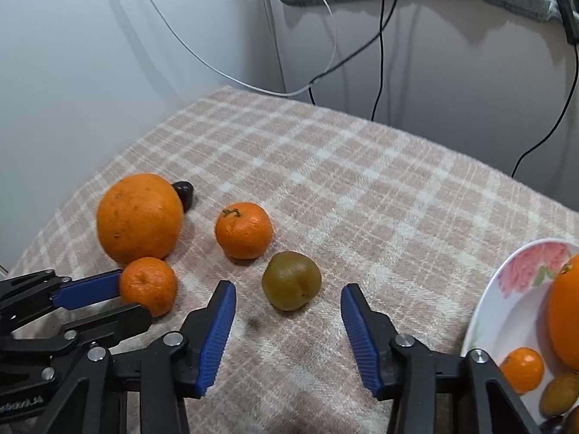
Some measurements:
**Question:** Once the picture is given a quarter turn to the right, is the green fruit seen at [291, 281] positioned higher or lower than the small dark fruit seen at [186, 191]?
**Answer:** lower

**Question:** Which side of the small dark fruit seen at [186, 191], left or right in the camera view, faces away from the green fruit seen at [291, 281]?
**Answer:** left

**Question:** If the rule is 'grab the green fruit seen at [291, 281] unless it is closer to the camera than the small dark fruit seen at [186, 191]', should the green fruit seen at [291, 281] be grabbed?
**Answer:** no

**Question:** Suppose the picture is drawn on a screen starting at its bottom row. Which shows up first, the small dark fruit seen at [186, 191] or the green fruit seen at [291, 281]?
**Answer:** the green fruit

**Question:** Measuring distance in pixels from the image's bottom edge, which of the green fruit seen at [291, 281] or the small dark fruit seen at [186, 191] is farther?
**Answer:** the small dark fruit

